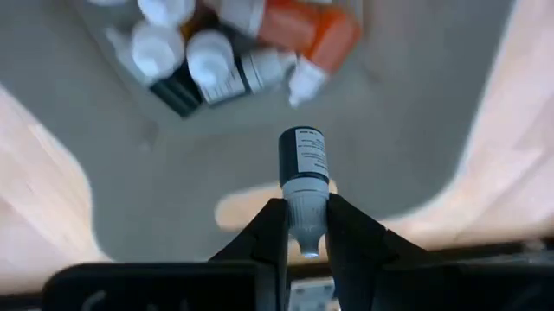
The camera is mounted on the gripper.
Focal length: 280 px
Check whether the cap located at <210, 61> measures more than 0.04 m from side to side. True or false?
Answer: false
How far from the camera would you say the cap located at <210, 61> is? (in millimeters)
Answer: 120 mm
